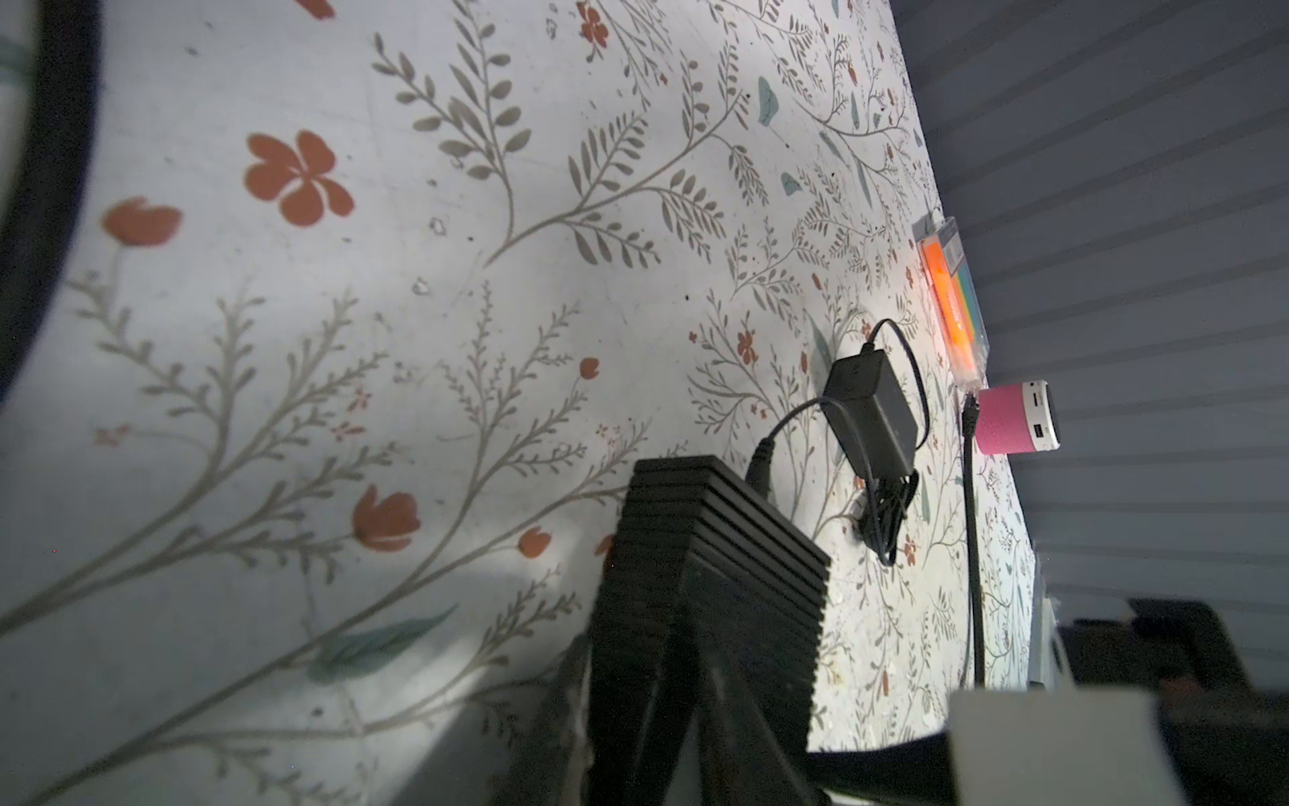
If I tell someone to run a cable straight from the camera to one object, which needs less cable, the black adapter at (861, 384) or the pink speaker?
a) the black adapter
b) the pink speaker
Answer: a)
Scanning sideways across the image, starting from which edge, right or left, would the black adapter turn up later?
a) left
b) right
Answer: a)
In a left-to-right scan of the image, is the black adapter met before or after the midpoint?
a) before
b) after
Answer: b)
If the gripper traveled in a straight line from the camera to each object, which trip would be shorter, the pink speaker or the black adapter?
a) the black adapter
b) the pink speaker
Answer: a)
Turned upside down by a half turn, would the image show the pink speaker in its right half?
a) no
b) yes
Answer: a)
